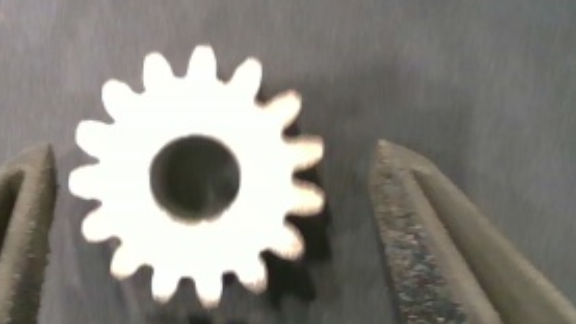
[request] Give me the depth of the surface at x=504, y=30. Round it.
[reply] 14 cm
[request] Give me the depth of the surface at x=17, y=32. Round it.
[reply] 13 cm
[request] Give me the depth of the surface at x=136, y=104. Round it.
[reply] 11 cm
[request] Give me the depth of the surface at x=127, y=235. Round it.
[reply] 11 cm
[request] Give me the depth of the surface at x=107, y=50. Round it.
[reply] 13 cm
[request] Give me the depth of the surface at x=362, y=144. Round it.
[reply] 14 cm
